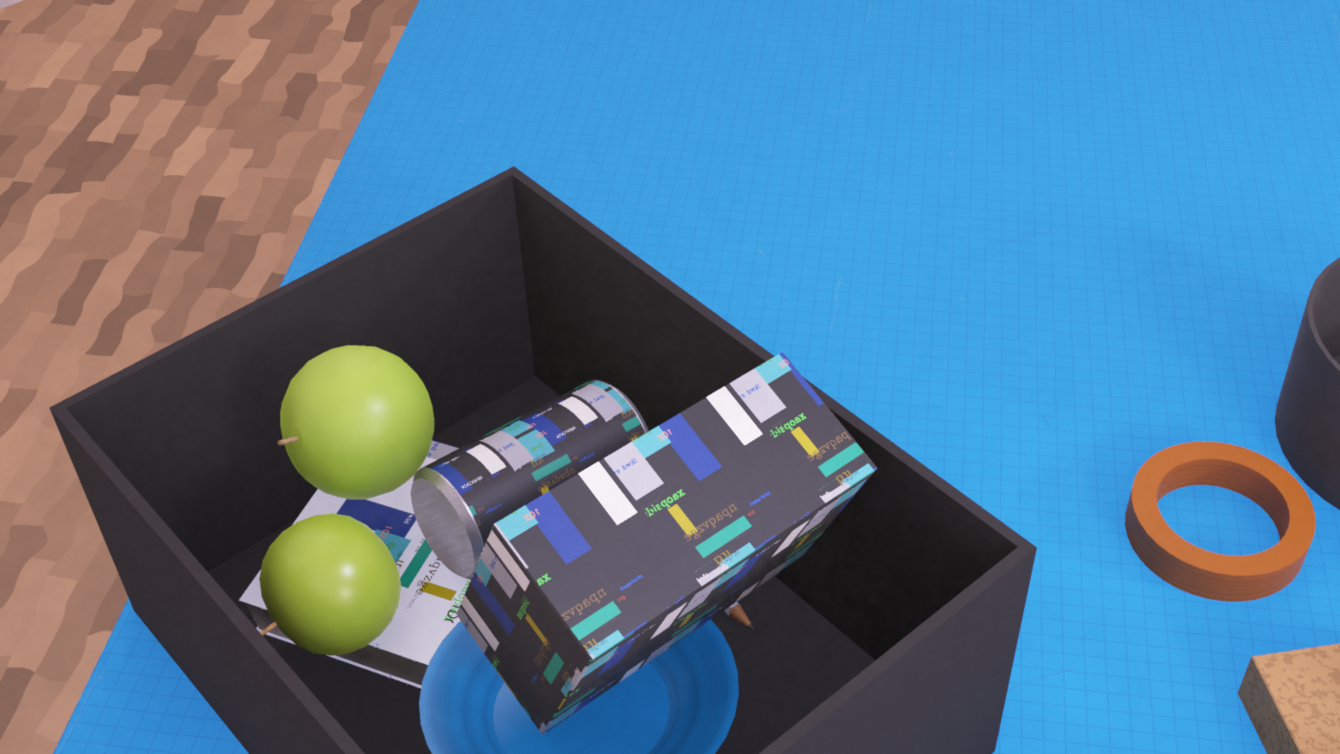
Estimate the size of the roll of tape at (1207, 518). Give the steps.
Physical size ≈ 10.3 cm
Opposite edges: (1130, 498), (1309, 545)
Apparent size = √((1309 − 1130)² + (545 − 498)²) = 185 px
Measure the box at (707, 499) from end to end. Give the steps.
Physical size ≈ 20.0 cm
Opposite edges: (484, 653), (832, 414)
Apparent size = √((832 − 484)² + (653 − 414)²) = 422 px
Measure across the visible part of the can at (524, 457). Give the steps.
Physical size ≈ 13.0 cm
Opposite edges: (425, 540), (611, 386)
Apparent size = √((611 − 425)² + (540 − 386)²) = 241 px
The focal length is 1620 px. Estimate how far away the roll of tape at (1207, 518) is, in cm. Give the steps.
Depth = focal length × physical size ÷ apparent size = 1620 × 10.3 ÷ 185 = 90.2 cm
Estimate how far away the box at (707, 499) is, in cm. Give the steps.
Depth = focal length × physical size ÷ apparent size = 1620 × 20.0 ÷ 422 = 76.8 cm
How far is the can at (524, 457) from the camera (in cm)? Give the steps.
Depth = focal length × physical size ÷ apparent size = 1620 × 13.0 ÷ 241 = 87.4 cm
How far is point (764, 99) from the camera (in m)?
1.31
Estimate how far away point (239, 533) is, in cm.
96.8
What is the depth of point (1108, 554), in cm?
96.3
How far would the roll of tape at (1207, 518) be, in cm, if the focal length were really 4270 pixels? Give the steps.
Depth = focal length × physical size ÷ apparent size = 4270 × 10.3 ÷ 185 = 237.7 cm
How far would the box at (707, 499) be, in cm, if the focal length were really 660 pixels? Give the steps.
Depth = focal length × physical size ÷ apparent size = 660 × 20.0 ÷ 422 = 31.3 cm
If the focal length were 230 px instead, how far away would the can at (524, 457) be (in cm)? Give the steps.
Depth = focal length × physical size ÷ apparent size = 230 × 13.0 ÷ 241 = 12.4 cm
